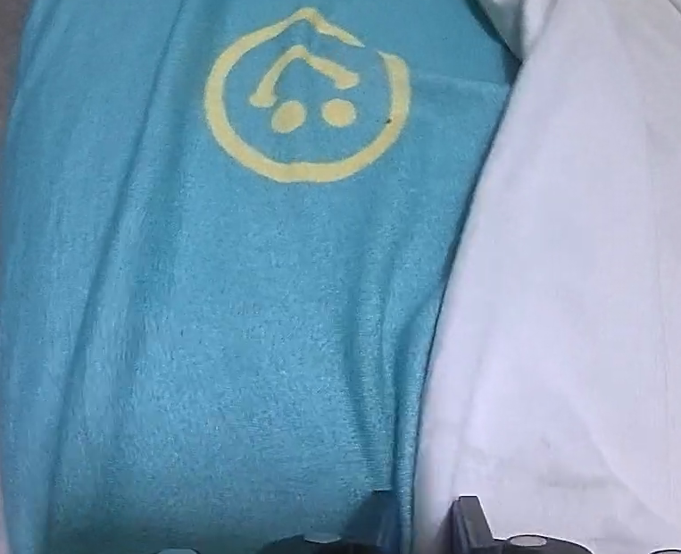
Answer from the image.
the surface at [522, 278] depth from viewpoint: 0.202 m
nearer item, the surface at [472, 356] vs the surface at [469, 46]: the surface at [472, 356]
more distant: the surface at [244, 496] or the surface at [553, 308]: the surface at [553, 308]
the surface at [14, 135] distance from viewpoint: 0.242 m
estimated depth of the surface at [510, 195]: 0.212 m
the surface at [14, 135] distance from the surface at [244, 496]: 0.174 m
